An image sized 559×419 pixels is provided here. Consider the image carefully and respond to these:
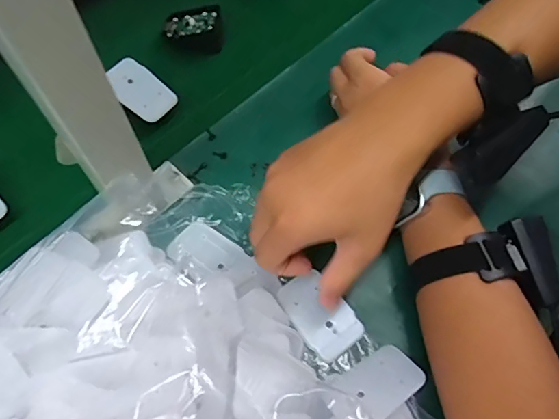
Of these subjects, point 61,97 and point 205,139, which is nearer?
point 61,97

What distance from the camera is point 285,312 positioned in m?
0.37

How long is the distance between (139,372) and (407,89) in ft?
0.83

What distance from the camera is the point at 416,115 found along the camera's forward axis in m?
0.29

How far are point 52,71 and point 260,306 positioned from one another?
215 millimetres

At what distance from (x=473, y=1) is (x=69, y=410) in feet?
1.96

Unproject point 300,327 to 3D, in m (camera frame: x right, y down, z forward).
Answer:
(0.016, 0.092, 0.366)

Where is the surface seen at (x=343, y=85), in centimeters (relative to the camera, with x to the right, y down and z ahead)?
(6.0, -11.5, 42.0)

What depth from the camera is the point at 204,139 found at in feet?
1.51

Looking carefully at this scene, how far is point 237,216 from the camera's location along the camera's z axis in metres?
0.41

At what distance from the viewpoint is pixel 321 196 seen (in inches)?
11.60

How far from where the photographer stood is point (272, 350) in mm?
344

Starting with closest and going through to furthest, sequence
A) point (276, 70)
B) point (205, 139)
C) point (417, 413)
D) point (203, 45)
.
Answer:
point (417, 413) < point (205, 139) < point (203, 45) < point (276, 70)

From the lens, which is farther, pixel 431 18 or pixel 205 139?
pixel 431 18

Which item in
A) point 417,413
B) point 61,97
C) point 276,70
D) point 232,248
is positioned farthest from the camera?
point 276,70

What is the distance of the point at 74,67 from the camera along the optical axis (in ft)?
0.83

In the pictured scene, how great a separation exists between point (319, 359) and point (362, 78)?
23.5cm

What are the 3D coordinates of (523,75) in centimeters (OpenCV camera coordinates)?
(15.3, -8.4, 28.1)

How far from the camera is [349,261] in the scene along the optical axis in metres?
0.32

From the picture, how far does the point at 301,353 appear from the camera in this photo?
1.154 ft

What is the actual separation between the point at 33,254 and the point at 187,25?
30.4cm

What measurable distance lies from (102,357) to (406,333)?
0.22m

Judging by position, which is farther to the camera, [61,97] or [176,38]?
[176,38]
